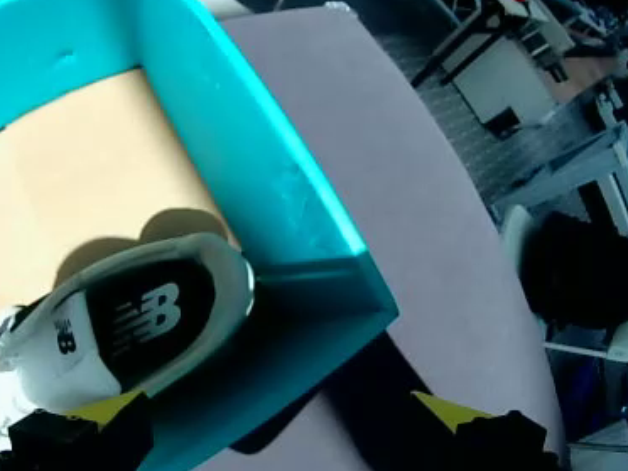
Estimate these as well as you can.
Q1. Say the depth of pixel (542, 173). No need to be exact. Tell me briefly.
A1. Close to 162 cm.

Q2. Tell me the distance between pixel (385, 122) and pixel (542, 173). No need to be exact. Tell me briefly.
A2. approx 168 cm

Q3. the depth at pixel (4, 309)? No need to be exact. Answer in a sentence.
A3. That's 19 cm.

Q4. distance between pixel (274, 142) and pixel (4, 309)? No need to be exact. Answer in a sentence.
A4. It's about 24 cm.

